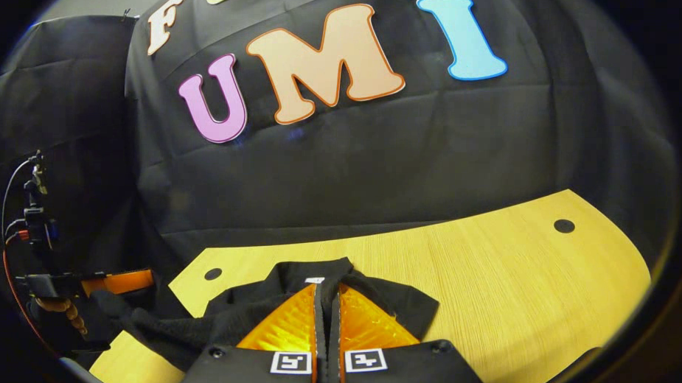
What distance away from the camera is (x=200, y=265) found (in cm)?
58.4

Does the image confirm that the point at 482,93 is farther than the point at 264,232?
No

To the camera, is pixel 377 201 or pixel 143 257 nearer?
pixel 377 201

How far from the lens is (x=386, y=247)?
1.644ft

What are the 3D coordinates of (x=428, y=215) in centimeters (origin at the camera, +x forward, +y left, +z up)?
(64.7, -24.7, -7.2)

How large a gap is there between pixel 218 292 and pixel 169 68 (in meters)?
0.894

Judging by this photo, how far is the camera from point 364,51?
20.35 inches

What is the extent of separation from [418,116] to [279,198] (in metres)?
0.487

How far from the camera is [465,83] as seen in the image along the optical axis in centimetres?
48.9

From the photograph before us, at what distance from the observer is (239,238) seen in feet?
2.766

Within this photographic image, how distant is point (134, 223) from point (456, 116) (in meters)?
1.263

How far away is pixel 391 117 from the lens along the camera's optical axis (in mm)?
576

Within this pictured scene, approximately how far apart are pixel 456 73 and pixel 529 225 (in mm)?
430

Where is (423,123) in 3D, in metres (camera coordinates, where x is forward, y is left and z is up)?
(0.560, -0.207, 0.193)

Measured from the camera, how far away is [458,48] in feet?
1.489

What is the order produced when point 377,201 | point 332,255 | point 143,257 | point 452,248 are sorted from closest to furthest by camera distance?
point 452,248 < point 332,255 < point 377,201 < point 143,257

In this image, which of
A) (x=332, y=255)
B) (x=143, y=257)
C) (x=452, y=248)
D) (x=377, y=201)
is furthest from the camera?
(x=143, y=257)

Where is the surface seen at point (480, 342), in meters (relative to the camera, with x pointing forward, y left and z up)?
(0.214, -0.188, -0.216)

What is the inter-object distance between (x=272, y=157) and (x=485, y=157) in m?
0.594

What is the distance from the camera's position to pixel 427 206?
63.9cm

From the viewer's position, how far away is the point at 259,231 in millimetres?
811

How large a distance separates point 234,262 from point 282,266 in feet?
0.603

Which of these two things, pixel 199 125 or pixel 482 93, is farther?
pixel 199 125
